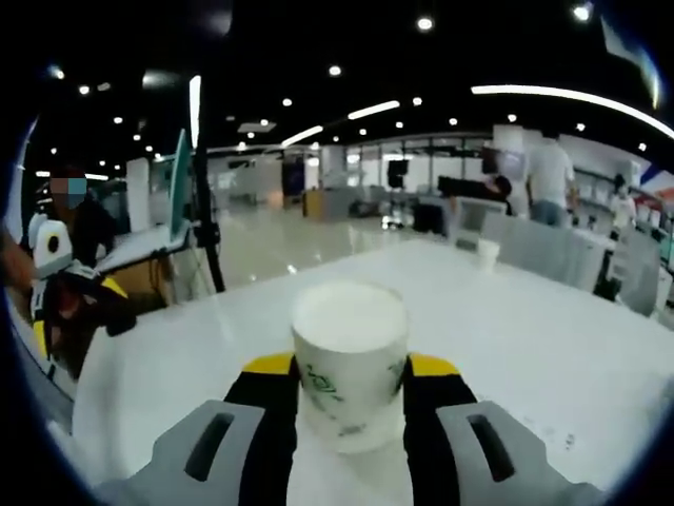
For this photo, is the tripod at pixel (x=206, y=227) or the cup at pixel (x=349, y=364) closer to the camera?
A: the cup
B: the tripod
A
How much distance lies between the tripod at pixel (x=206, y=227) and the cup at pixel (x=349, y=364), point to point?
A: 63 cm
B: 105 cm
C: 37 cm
A
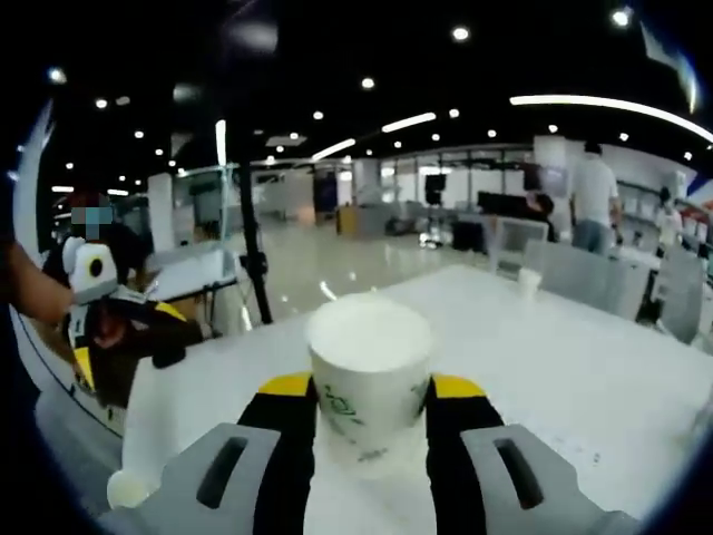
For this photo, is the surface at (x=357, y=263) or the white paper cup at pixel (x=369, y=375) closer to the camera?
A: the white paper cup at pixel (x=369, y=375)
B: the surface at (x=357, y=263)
A
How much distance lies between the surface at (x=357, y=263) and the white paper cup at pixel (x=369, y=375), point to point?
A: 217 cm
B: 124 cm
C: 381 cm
C
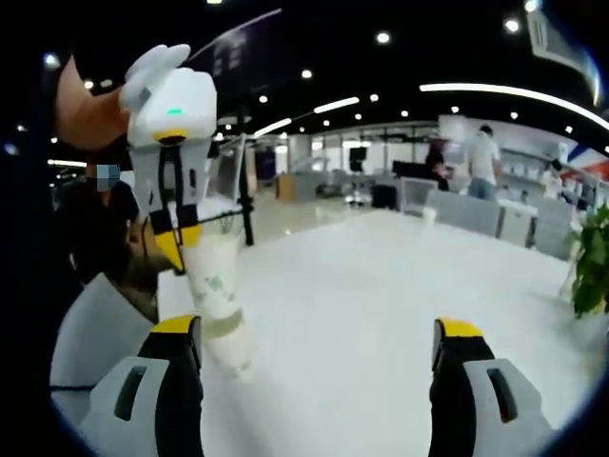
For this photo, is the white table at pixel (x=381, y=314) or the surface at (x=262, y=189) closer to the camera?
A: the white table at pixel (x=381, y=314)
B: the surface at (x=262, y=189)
A
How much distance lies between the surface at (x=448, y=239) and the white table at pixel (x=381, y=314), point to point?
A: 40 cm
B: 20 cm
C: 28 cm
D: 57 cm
D
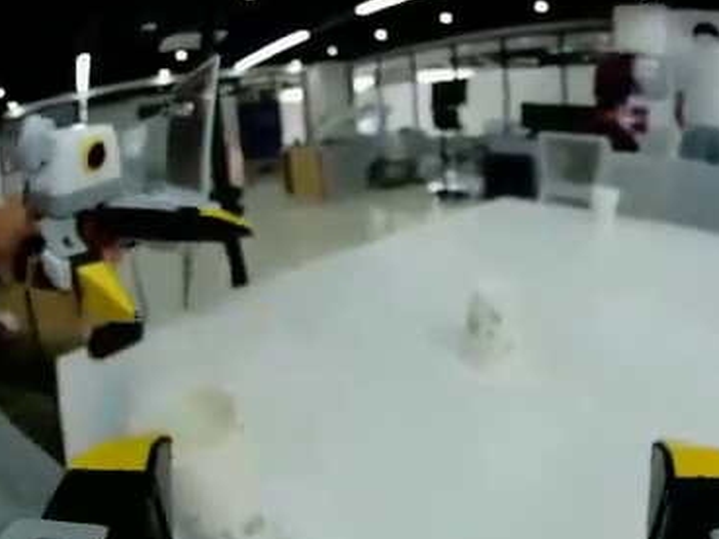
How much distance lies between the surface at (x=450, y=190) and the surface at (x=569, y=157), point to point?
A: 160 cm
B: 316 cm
B
